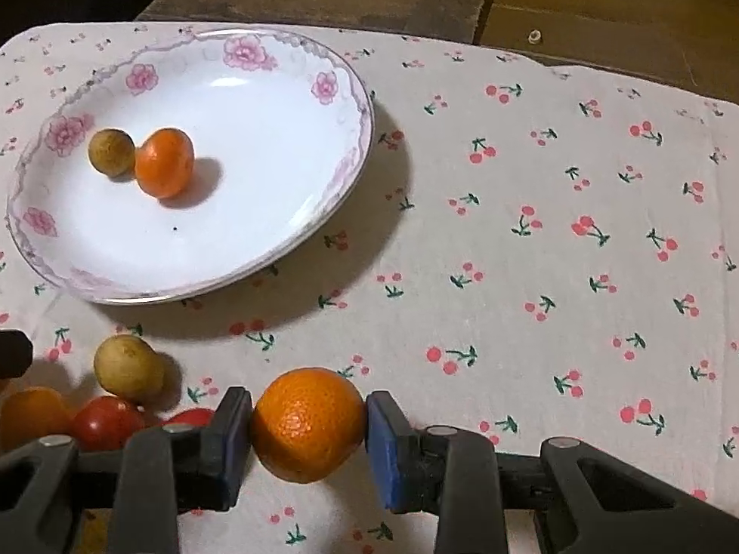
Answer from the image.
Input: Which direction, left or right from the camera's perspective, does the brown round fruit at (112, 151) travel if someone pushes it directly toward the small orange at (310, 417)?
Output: right
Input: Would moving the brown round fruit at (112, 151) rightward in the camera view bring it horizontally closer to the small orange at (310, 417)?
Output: yes
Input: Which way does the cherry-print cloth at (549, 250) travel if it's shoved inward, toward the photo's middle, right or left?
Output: left
